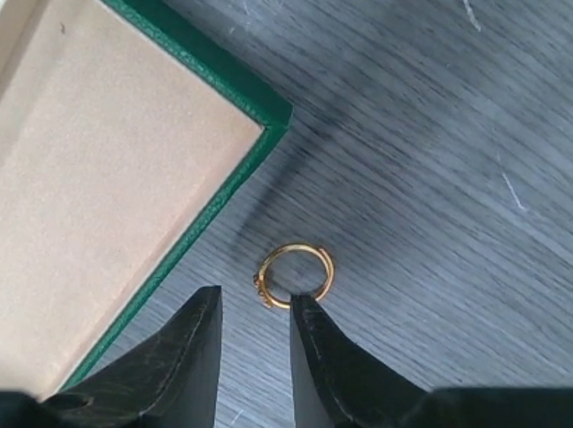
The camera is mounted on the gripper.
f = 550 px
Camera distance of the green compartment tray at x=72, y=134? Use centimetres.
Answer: Around 14.7 centimeters.
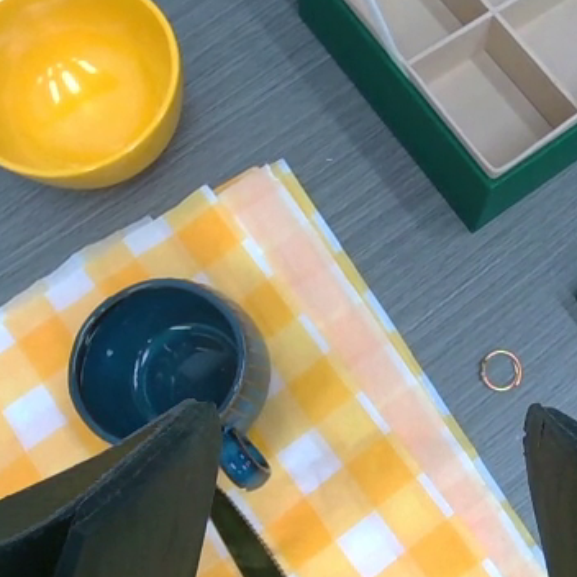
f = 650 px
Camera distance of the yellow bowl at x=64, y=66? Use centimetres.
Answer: Around 34.6 centimeters.
